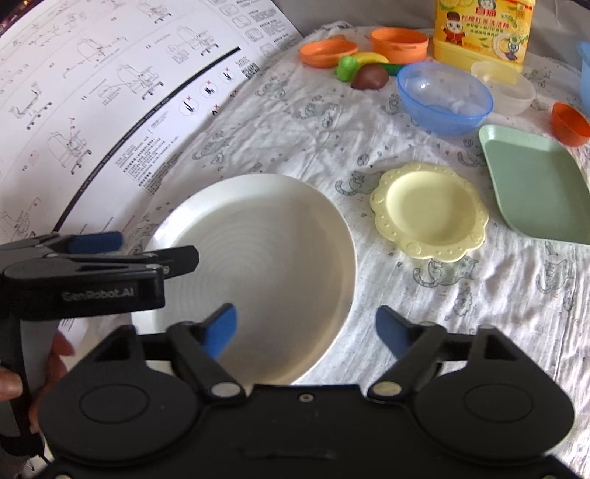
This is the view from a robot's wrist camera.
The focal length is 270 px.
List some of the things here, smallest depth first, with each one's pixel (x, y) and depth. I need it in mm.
1. yellow scalloped plate: [429, 210]; 205 mm
2. large white plate: [273, 247]; 213 mm
3. clear plastic bowl: [512, 93]; 259 mm
4. blue plastic bowl: [443, 99]; 268 mm
5. orange bowl: [402, 46]; 294 mm
6. green toy vegetable: [348, 66]; 301 mm
7. green toy vegetable: [392, 69]; 303 mm
8. yellow toy banana: [363, 58]; 313 mm
9. orange bowl: [328, 53]; 365 mm

